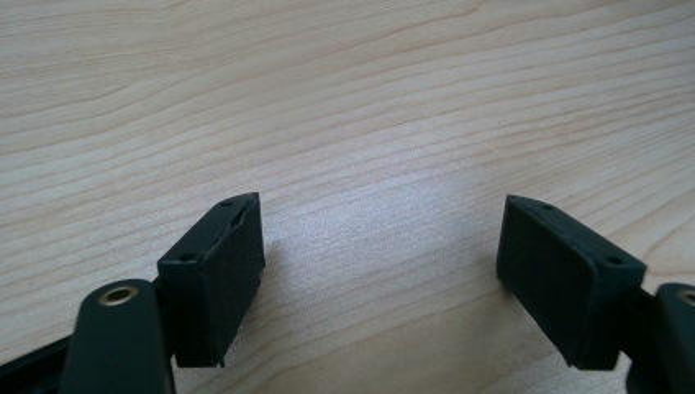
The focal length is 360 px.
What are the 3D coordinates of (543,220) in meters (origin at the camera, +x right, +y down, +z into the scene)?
(0.042, 0.005, 0.076)

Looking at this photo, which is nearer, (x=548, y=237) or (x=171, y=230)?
(x=548, y=237)

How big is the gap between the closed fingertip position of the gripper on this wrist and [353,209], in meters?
0.009

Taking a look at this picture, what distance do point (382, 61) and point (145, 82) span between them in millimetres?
97

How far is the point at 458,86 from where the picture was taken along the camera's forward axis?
0.467 feet

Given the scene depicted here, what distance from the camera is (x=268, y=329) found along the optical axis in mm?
97

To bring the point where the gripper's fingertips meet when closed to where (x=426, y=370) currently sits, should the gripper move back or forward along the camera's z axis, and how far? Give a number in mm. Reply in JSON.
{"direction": "back", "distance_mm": 21}

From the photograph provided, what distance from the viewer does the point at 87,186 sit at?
0.12m

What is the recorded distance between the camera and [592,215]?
115 mm

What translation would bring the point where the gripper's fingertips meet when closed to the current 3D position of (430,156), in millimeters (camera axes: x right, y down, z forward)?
(19, -22, 12)

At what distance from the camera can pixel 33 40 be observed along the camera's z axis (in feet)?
0.51

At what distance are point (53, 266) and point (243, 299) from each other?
7.0cm

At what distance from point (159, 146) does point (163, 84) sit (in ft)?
0.11

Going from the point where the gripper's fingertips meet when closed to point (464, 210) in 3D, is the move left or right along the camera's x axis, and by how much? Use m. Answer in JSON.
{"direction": "right", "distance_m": 0.028}

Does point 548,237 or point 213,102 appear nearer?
point 548,237

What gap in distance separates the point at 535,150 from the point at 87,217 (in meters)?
0.15

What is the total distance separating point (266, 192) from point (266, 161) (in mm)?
13

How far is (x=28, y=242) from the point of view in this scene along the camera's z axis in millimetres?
109

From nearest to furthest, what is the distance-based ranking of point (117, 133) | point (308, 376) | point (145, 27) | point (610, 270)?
point (610, 270) → point (308, 376) → point (117, 133) → point (145, 27)

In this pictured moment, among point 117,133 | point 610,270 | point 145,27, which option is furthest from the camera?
point 145,27

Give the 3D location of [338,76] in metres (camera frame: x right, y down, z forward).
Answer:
(-0.004, -0.049, 0.145)

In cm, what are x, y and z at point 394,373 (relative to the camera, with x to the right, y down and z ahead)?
(1.2, 4.6, 9.2)

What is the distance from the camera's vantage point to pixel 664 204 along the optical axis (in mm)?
117

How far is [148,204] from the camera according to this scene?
0.12 metres

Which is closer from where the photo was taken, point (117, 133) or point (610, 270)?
point (610, 270)

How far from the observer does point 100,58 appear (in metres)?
0.15
